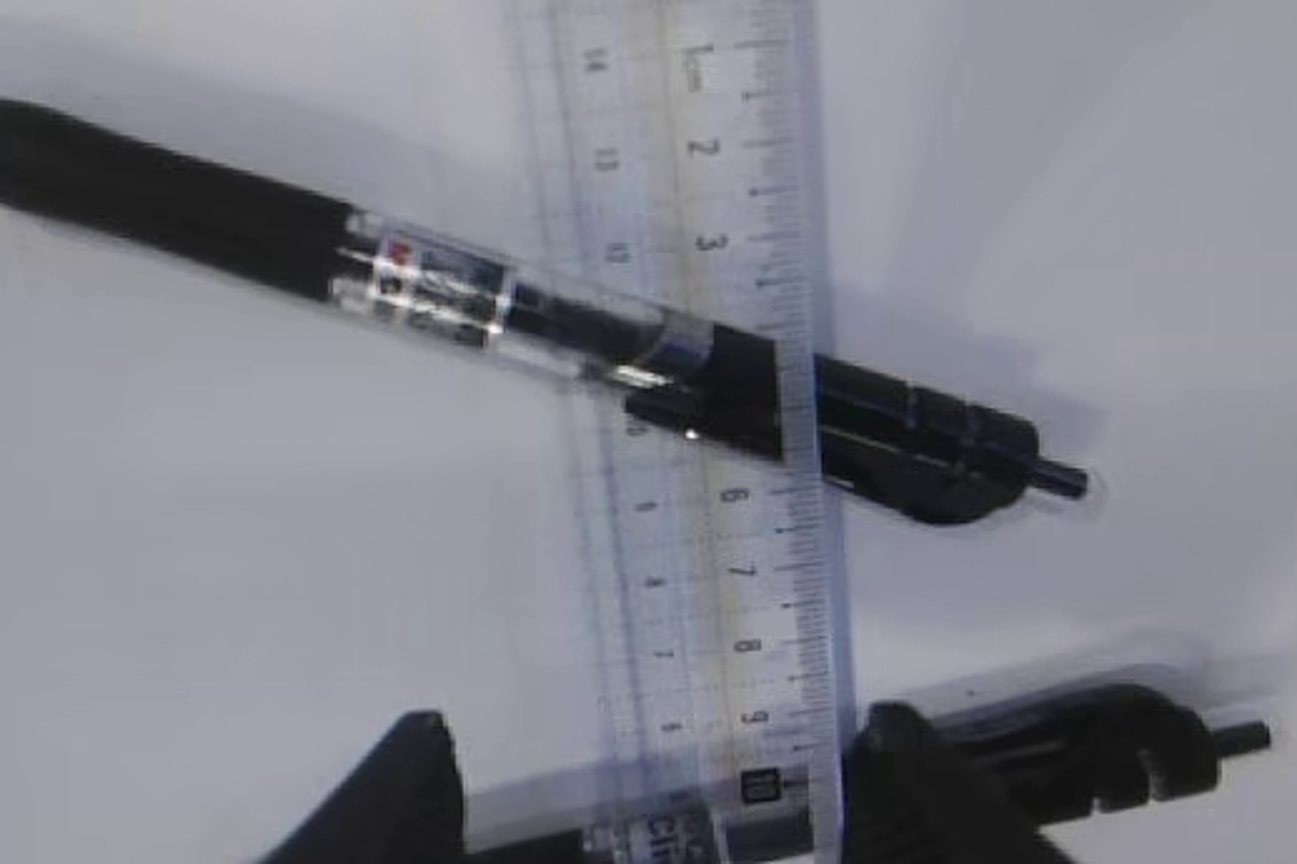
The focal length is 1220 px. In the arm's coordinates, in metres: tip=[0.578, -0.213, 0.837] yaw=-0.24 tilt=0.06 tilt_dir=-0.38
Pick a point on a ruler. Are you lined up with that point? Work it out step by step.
Ruler: at (707, 509)
Where the gripper would land: (621, 554)
Gap right in the image ≈ 0.011 m
Gap up in the image ≈ 0.006 m
Image right, in the arm's axes = (cos(yaw), sin(yaw)) = (cos(-0.24), sin(-0.24)) = (0.971, -0.238)
Image up, in the arm's axes = (-sin(yaw), cos(yaw)) = (0.238, 0.971)
Move = gap right · image right + gap up · image up = 0.011 · (0.971, -0.238) + 0.006 · (0.238, 0.971) = (0.012, 0.003) m
Goal = tip + move = (0.578, -0.213) + (0.012, 0.003) = (0.590, -0.210) m
Distance to move = √(0.012² + 0.003²) = 0.012 m
Lined up (within 0.02 m)? 0.012 < 0.02, so yes
